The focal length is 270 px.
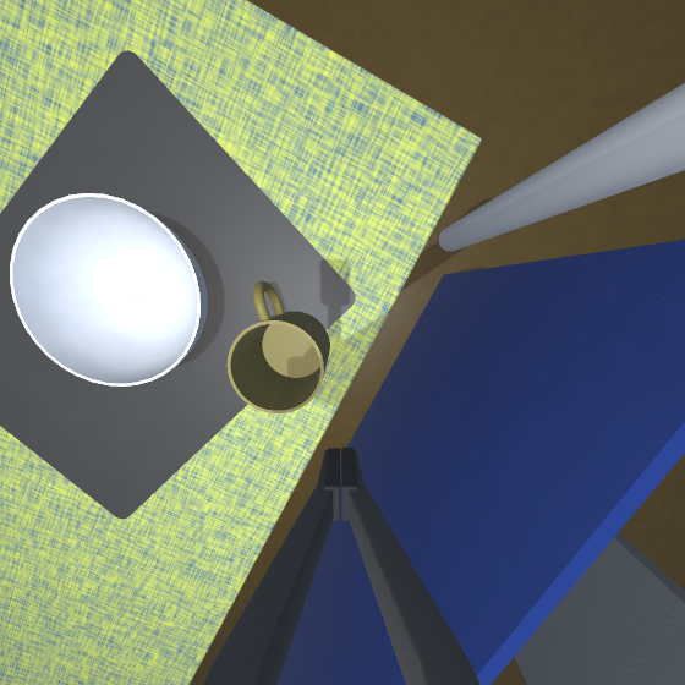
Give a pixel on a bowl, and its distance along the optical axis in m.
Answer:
[107,289], 0.316 m

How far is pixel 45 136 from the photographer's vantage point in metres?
0.293

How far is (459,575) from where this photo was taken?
0.370 metres

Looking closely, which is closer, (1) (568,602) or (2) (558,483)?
(2) (558,483)

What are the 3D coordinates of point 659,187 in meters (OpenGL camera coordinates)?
(1.137, 0.554, -0.975)

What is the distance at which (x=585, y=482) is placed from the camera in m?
0.282

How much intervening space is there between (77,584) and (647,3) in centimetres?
205.3

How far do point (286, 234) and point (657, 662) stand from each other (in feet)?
5.836

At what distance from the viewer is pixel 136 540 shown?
0.393 m

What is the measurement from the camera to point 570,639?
1.159 m

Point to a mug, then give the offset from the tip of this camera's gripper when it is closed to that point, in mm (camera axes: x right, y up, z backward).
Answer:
(278, 357), offset (-78, 45, -187)

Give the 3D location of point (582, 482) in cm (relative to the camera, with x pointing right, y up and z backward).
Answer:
(25.1, -14.6, -28.4)

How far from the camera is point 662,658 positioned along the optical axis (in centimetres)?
92.4

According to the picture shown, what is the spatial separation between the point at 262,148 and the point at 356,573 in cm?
81.5

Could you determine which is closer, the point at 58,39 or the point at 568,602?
the point at 58,39

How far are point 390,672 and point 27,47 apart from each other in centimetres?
89.0

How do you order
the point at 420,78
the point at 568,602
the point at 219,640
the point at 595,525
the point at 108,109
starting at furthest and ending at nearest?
1. the point at 219,640
2. the point at 568,602
3. the point at 420,78
4. the point at 108,109
5. the point at 595,525

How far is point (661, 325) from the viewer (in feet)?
0.930

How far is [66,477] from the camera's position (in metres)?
0.374
